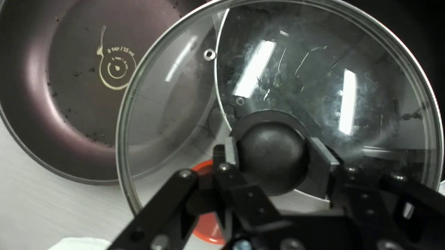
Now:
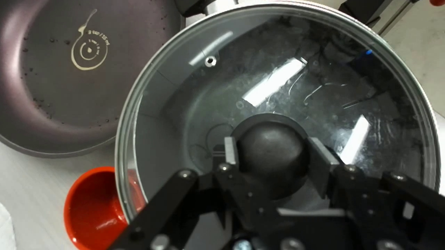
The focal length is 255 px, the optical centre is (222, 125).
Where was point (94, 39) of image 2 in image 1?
[116, 55]
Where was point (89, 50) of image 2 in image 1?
[117, 68]
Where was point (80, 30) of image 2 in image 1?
[98, 52]
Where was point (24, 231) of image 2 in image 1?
out of view
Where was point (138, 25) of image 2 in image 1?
[154, 23]
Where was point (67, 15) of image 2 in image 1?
[79, 44]
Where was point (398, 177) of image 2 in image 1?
on the gripper
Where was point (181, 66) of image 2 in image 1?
[253, 34]
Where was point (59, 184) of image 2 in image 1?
hidden
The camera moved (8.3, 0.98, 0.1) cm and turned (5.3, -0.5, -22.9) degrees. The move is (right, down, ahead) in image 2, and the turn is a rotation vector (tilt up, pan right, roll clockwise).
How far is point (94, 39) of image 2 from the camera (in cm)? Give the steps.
Same point in image 1: (116, 55)
Lens distortion: small
With the camera's turn undone = (116, 55) rotated by (-5.3, 0.5, 22.9) degrees = (151, 46)
Shift in x = 151 - 94 = 57 px
Pixels from centre = 151 - 222 = -71 px
Depth = (focal length * move right - pixels from centre * move ahead) / shift = (255 * 8.3 - (-71) * 0.1) / 57 = (2116.5 - (-7.1)) / 57 = 2123.6 / 57 = 37.3 cm
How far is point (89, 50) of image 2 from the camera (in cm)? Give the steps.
Same point in image 1: (117, 68)
Lens distortion: small
With the camera's turn undone = (117, 68) rotated by (-5.3, 0.5, 22.9) degrees = (147, 57)
Shift in x = 147 - 89 = 58 px
Pixels from centre = 147 - 222 = -75 px
Depth = (focal length * move right - pixels from centre * move ahead) / shift = (255 * 8.3 - (-75) * 0.1) / 58 = (2116.5 - (-7.5)) / 58 = 2124 / 58 = 36.6 cm
